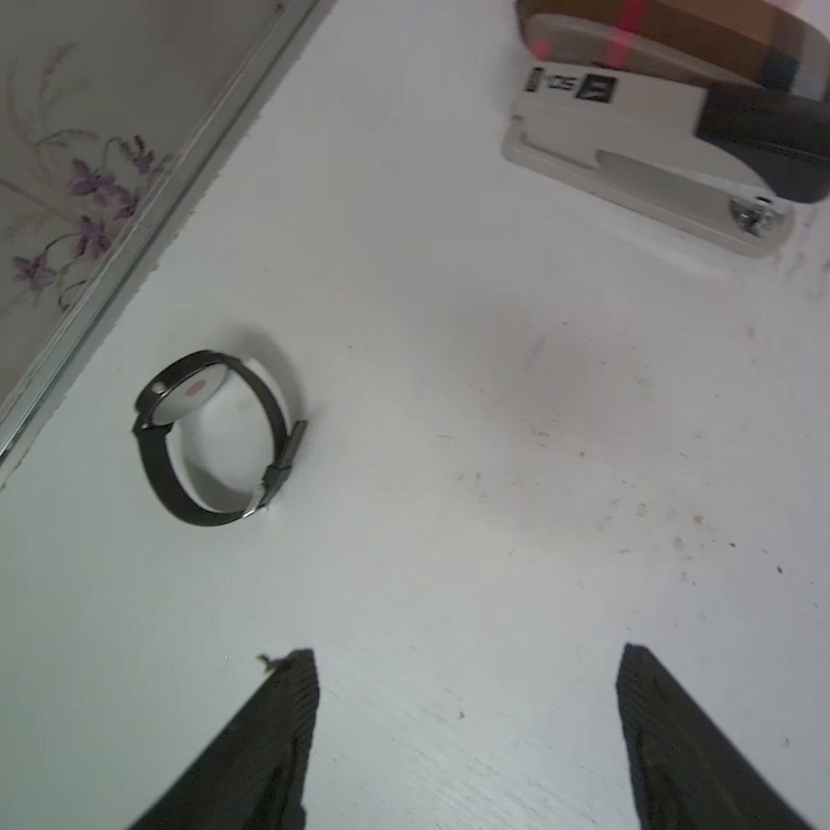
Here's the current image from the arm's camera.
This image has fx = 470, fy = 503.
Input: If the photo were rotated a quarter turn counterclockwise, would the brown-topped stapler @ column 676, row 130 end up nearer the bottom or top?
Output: Top
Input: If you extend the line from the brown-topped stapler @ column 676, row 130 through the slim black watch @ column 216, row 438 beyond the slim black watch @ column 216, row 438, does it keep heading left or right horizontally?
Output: Left
